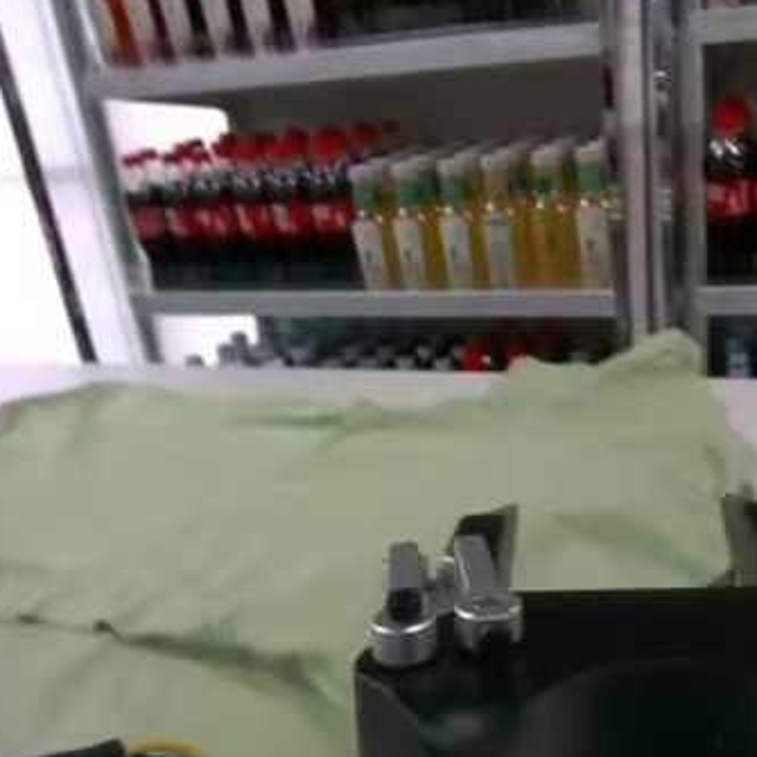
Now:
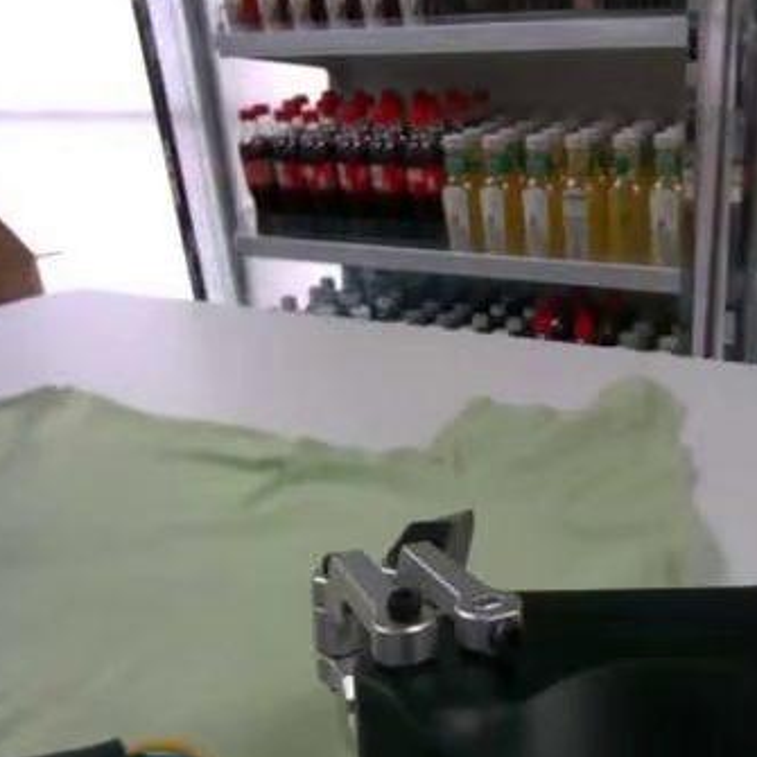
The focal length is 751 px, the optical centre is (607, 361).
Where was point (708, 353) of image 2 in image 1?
hidden
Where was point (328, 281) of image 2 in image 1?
[239, 335]
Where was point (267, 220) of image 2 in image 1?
[164, 274]
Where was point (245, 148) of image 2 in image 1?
[132, 197]
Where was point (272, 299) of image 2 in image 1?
[175, 359]
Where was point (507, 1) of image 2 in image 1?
[406, 19]
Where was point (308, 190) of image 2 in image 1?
[206, 238]
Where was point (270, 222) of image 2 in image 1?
[166, 276]
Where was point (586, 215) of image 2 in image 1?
[509, 241]
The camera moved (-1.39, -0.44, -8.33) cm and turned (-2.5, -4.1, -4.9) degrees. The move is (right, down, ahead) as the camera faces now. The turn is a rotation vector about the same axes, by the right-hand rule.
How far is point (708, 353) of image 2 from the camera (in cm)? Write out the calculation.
In image 1: hidden, so can't triangulate
Depth ≈ 109.1 cm
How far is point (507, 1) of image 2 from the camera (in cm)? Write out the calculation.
In image 1: (406, 19)
Lens distortion: small
With the camera's turn undone = (406, 19) rotated by (2.5, 4.1, 4.9) degrees = (490, -30)
Disparity in y = -30 - 1 = -31 px
Pixels from centre = -30 - 361 = -391 px
Depth = (focal length · move down - pixels from centre · move ahead) / disparity = (751 · (-0.44) - (-391) · (-8.33)) / (-31) = (-330.44 - 3257.03) / (-31) = -3587.47 / (-31) = 115.7 cm
